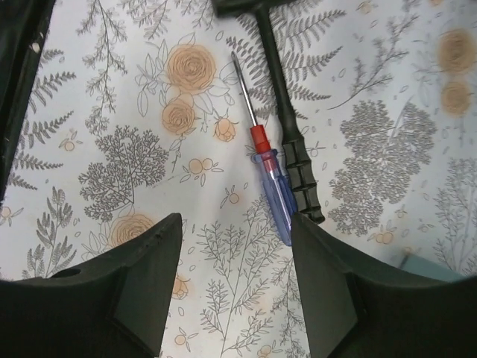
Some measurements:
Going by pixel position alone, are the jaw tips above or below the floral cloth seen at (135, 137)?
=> below
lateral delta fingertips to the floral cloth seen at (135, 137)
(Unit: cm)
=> left: 8.3 cm
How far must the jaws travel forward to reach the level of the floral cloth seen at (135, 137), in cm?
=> ~9.9 cm
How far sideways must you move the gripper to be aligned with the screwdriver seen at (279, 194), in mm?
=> right: 34 mm
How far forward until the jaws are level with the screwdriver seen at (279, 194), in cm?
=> ~6.4 cm
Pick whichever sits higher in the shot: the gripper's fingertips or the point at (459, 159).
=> the point at (459, 159)
